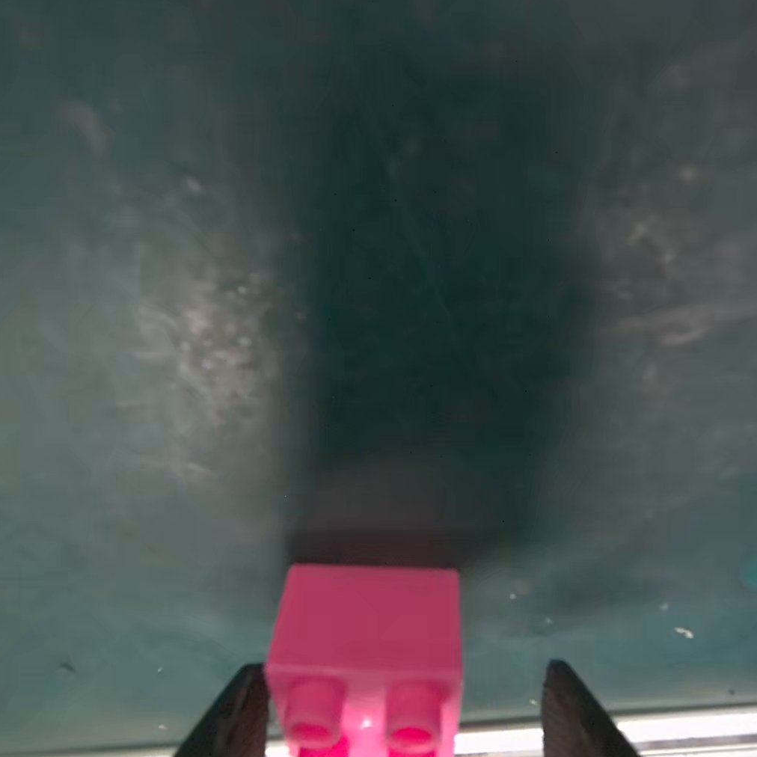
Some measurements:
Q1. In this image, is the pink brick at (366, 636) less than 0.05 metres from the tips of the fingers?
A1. yes

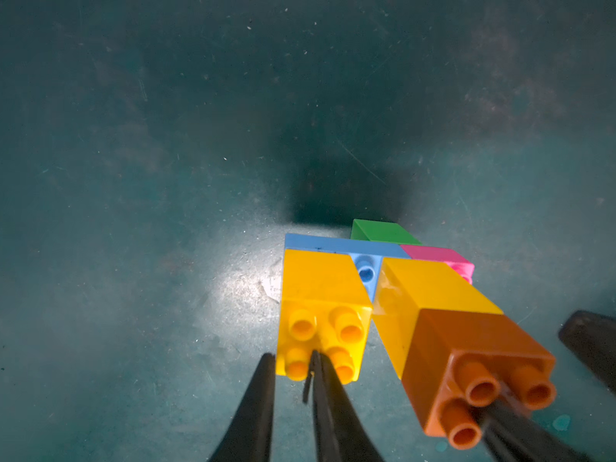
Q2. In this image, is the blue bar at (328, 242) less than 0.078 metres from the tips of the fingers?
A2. yes

